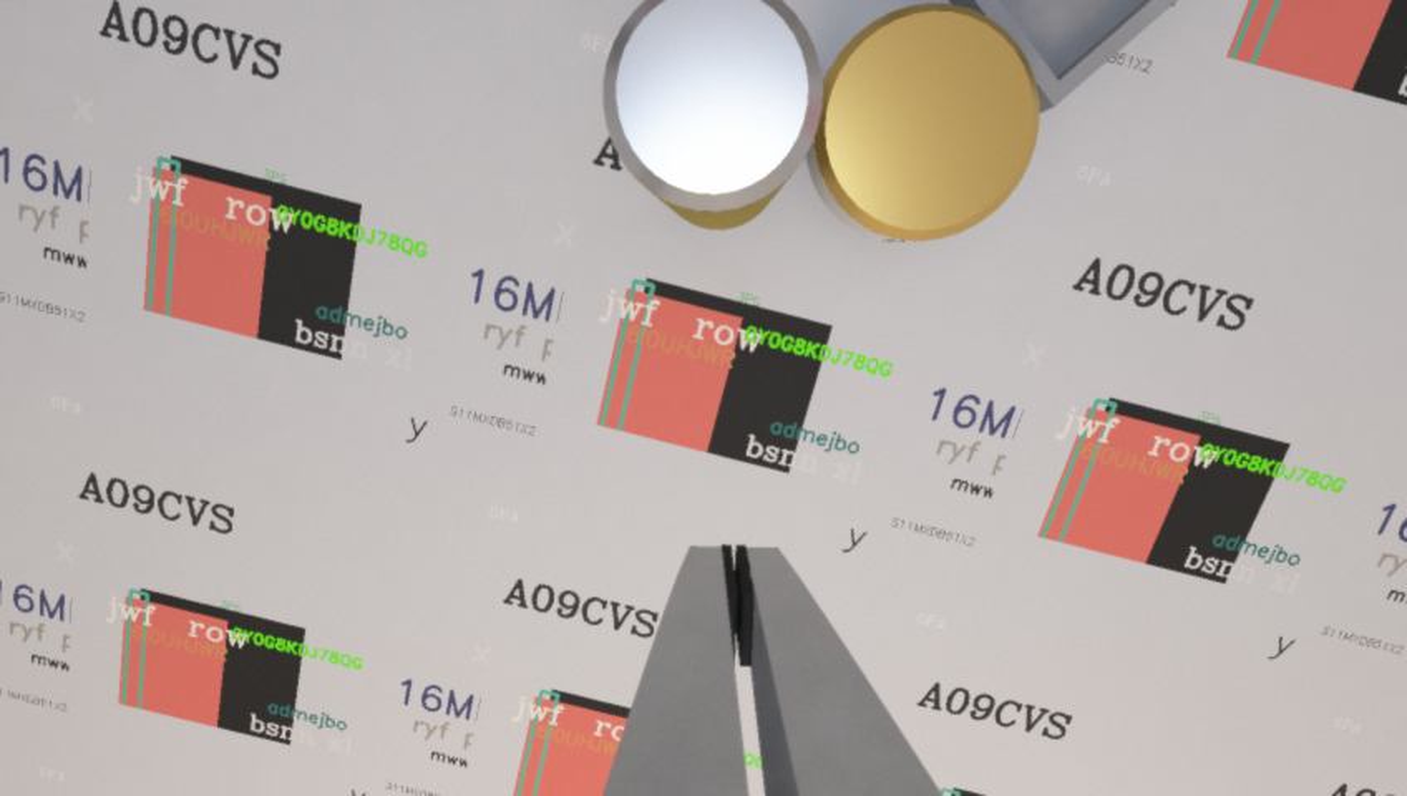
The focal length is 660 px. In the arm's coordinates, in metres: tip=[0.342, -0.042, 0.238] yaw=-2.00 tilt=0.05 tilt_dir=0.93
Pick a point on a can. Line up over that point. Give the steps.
Can: at (712, 103)
Going straight down, the gripper lands at: (729, 411)
Gap right in the picture ≈ -0.009 m
Gap up in the picture ≈ 0.106 m
Picture right, in the arm's axes = (cos(yaw), sin(yaw)) = (cos(-2.00), sin(-2.00)) = (-0.416, -0.909)
Picture up, in the arm's axes = (-sin(yaw), cos(yaw)) = (0.909, -0.416)
Move = gap right × picture right + gap up × picture up = -0.009 × (-0.416, -0.909) + 0.106 × (0.909, -0.416) = (0.100, -0.036) m
Goal = tip + move = (0.342, -0.042) + (0.100, -0.036) = (0.442, -0.078) m
Length of the move = √(0.100² + (-0.036)²) = 0.106 m
Already lined up (within 0.02 m)? 0.106 ≥ 0.02, so no
